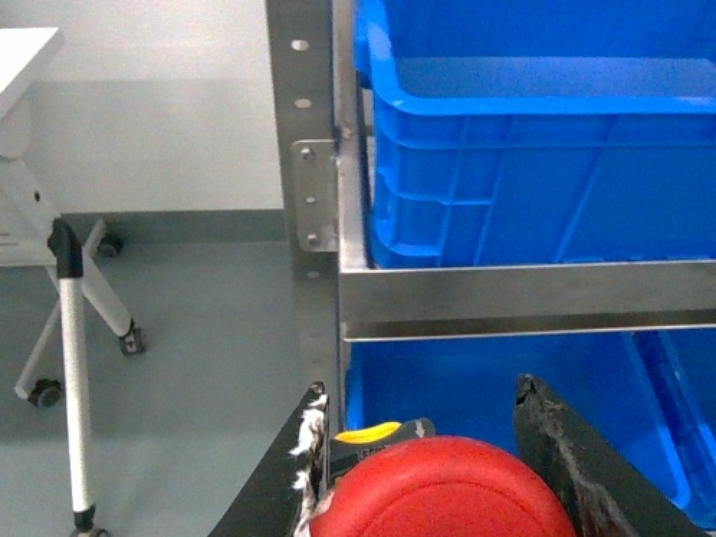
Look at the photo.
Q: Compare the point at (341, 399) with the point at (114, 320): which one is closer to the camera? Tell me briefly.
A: Closer: the point at (341, 399)
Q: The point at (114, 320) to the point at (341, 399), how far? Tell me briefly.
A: Close to 0.693 m.
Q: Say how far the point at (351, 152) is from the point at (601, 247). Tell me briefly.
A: I'd say 0.222 m.
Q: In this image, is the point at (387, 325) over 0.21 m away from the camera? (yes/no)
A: yes
